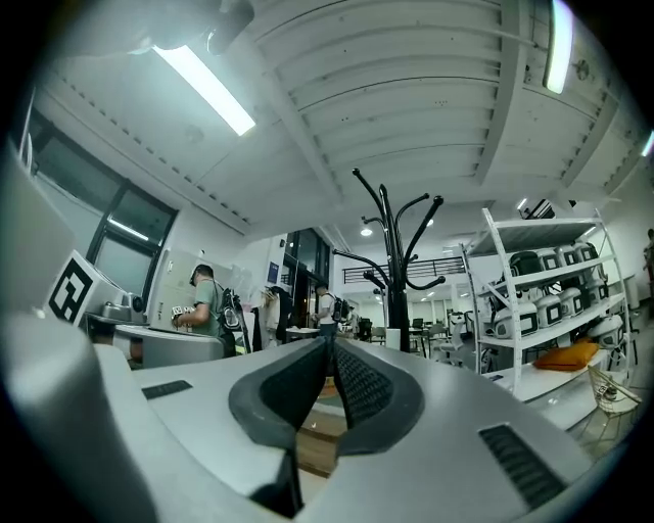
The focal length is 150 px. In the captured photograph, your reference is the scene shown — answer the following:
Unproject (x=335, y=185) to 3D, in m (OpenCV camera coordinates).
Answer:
(0.080, -0.965, 1.853)

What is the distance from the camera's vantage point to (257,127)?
1177mm

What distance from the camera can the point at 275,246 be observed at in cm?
359.6

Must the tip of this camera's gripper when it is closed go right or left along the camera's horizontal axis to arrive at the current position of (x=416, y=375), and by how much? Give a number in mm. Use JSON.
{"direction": "right", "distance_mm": 47}

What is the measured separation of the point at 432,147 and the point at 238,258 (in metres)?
3.326

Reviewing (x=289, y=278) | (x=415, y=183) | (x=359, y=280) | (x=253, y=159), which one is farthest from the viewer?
(x=359, y=280)

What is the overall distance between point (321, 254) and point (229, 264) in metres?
3.580

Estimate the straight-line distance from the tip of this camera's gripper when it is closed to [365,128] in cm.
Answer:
176.9

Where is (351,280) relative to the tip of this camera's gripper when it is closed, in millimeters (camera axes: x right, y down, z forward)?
(798, 651, 5502)

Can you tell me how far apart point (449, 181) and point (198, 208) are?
145.33 inches

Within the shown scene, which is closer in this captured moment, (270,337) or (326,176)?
(326,176)

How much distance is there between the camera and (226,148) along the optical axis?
1.353 meters

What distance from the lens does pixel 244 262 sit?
108.21 inches

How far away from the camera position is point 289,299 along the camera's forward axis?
3.220 metres

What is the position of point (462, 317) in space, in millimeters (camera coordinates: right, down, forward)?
(5340, 2251, 4902)

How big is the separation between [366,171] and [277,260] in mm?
2767

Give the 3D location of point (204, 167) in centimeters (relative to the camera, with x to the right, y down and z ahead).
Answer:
(-163.8, -124.2, 152.6)

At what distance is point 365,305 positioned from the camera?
18.515ft

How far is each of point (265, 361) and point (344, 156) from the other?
75.39 inches

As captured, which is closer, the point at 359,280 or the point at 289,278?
the point at 289,278

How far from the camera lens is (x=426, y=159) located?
1428mm

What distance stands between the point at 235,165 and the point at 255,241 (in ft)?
5.579

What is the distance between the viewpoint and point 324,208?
2.202 meters

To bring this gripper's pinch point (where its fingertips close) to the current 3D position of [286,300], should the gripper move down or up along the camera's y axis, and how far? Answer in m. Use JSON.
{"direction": "down", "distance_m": 0.788}

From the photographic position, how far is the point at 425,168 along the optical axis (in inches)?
60.18

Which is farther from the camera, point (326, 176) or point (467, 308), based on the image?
point (467, 308)

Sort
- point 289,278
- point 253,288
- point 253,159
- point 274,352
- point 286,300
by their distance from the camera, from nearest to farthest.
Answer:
1. point 274,352
2. point 253,159
3. point 253,288
4. point 286,300
5. point 289,278
